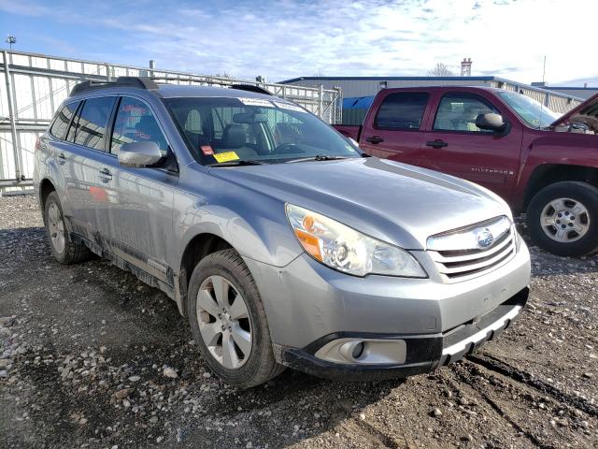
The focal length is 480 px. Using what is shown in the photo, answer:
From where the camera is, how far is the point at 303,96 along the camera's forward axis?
16.4m

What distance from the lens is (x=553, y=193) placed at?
5.43 metres

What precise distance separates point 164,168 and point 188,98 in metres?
0.69

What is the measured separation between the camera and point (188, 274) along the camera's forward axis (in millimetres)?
3047

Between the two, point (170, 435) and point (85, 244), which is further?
point (85, 244)

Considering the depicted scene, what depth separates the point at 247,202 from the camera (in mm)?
2602

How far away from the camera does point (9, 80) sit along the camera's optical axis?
945 centimetres

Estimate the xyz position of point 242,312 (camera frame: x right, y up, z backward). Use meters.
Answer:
(-0.30, -0.47, -2.56)

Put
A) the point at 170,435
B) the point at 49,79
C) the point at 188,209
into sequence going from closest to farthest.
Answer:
the point at 170,435
the point at 188,209
the point at 49,79

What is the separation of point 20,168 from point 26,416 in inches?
342

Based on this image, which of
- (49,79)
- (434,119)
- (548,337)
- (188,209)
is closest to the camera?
(188,209)

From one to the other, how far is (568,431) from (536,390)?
1.22 ft

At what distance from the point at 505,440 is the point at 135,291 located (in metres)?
3.22

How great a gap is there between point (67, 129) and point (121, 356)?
2694mm

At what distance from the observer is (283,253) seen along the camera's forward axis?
2.32 metres

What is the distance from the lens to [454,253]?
242 cm

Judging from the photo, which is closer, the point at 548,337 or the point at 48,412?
the point at 48,412

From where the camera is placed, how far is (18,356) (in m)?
3.22

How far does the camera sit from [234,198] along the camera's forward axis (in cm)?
267

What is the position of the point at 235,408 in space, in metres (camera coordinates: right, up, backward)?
(-0.35, -1.02, -2.64)

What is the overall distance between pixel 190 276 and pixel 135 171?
38.0 inches

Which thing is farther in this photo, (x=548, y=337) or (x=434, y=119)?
(x=434, y=119)

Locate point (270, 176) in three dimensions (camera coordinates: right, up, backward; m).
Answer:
(-0.17, 0.29, -2.85)
